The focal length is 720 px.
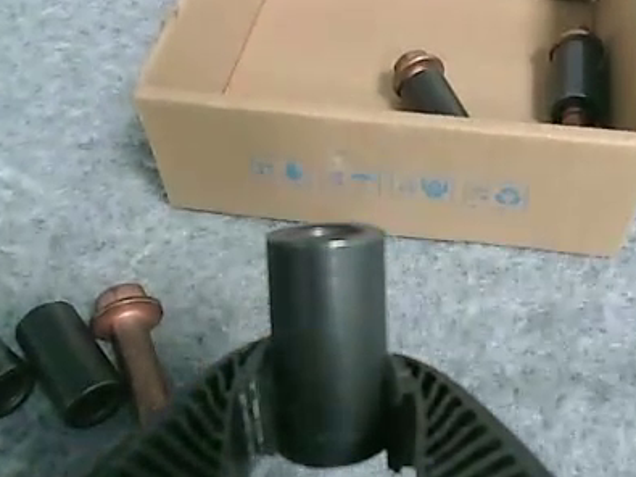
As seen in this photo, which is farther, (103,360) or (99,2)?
(99,2)

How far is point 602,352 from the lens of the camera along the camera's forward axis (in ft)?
0.680

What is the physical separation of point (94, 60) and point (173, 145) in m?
0.106

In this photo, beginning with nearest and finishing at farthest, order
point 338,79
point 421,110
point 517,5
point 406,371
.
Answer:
point 406,371
point 421,110
point 338,79
point 517,5

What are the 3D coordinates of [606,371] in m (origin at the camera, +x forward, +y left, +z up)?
(0.203, -0.082, -0.038)

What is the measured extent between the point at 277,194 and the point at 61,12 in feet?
0.545

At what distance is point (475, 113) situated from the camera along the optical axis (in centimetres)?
27.3

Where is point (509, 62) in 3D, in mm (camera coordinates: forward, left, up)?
(292, -79, 72)

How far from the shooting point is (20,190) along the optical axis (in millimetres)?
263

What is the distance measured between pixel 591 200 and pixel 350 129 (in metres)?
0.074

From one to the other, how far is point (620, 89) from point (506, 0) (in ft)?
0.299

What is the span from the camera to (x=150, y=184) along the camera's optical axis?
26.1 centimetres

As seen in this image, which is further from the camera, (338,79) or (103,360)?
(338,79)

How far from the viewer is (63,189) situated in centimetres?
26.2

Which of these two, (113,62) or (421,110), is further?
(113,62)

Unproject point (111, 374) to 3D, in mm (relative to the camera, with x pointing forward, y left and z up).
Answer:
(201, 55, -37)

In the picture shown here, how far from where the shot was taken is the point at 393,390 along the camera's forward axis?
11.3cm

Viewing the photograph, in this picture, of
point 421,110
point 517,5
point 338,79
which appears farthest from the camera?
point 517,5

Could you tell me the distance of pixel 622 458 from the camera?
18.7cm

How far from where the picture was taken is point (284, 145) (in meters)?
0.217

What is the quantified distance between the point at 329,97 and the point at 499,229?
94 millimetres

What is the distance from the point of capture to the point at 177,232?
0.246m

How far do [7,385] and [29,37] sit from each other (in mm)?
177
